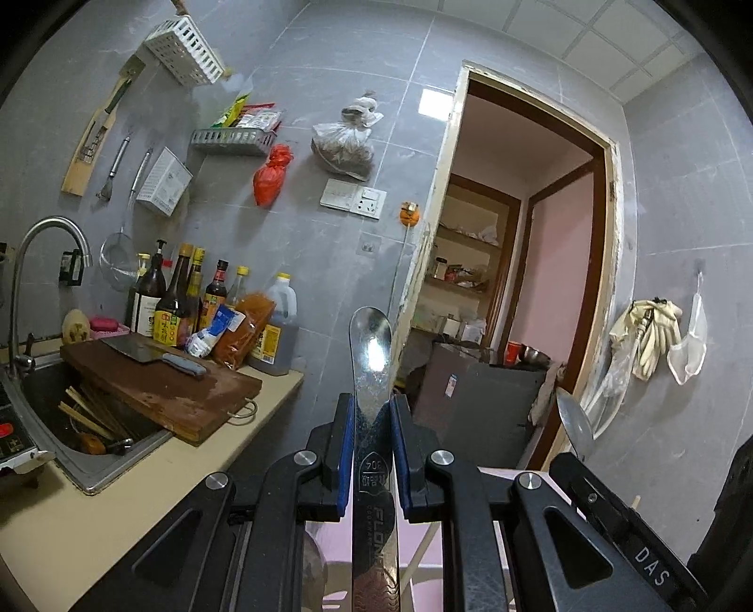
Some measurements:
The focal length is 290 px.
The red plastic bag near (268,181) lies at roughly 658 millimeters from the camera.
